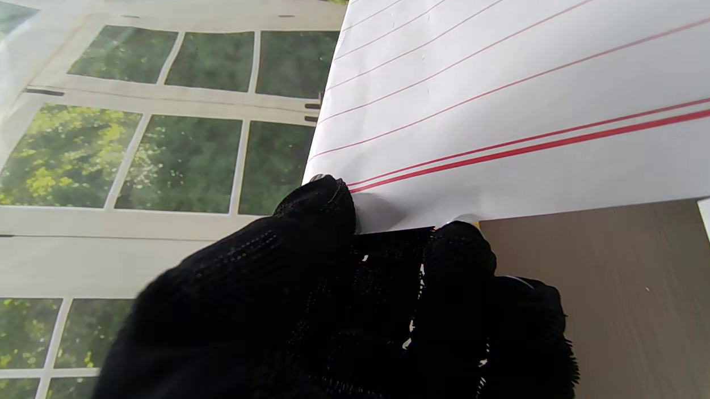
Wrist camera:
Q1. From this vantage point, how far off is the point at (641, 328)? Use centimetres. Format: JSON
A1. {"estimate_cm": 26.1}

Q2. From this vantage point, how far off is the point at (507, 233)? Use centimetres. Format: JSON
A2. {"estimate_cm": 46.1}

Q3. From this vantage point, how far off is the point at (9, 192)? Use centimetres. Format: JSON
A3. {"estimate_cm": 41.4}

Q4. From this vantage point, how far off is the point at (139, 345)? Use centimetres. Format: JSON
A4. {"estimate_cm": 5.8}

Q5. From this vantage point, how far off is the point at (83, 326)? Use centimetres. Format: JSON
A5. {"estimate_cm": 36.8}

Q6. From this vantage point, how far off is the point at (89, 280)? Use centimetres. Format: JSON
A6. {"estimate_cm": 39.4}

